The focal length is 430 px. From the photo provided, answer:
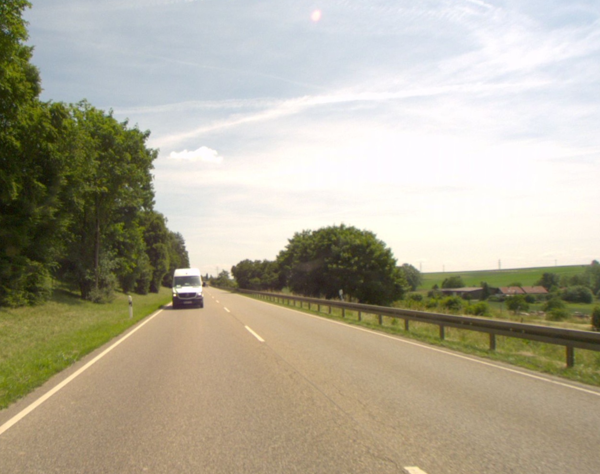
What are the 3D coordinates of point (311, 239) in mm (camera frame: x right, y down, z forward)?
(1057, 537, 62042)

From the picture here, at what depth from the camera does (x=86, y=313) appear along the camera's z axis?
74.6ft

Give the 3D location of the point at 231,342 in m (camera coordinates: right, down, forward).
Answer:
(-1.89, 2.89, 11.57)

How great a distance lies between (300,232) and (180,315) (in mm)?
54684

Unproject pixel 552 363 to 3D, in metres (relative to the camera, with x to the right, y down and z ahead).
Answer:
(5.30, 2.86, 10.85)

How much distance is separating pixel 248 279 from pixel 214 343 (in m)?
59.4

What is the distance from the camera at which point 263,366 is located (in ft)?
27.7

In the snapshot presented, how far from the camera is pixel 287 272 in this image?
67.1m

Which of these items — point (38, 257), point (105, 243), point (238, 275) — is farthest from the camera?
point (238, 275)

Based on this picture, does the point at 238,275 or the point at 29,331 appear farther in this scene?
the point at 238,275

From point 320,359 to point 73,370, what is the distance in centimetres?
526

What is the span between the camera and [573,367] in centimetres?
1093

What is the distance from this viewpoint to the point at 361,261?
4838 cm

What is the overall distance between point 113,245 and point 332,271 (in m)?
24.0

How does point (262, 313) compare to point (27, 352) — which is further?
point (262, 313)

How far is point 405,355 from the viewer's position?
10752mm

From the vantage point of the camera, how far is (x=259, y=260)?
72.4 meters

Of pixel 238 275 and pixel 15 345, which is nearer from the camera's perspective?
pixel 15 345

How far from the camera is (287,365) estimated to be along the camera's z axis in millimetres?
8585

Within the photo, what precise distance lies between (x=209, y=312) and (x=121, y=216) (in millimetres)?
22361

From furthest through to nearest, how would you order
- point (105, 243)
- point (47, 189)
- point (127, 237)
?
1. point (127, 237)
2. point (105, 243)
3. point (47, 189)

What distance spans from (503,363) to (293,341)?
196 inches

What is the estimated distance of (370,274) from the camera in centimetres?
4815
